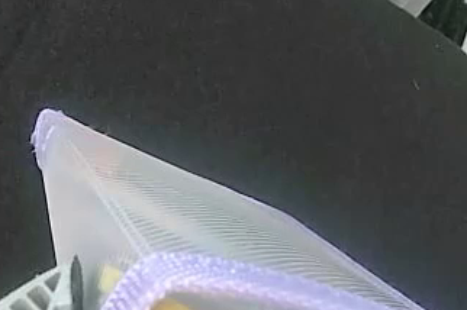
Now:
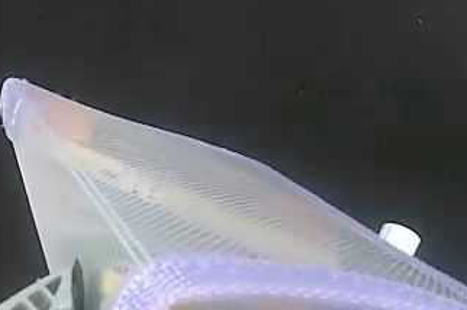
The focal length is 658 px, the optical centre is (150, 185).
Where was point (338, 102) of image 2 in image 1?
out of view
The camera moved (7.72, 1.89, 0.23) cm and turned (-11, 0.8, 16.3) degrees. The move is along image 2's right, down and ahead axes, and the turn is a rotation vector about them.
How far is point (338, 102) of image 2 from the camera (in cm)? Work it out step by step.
Match in image 1: out of view, so can't triangulate
Estimated depth ~ 35.8 cm
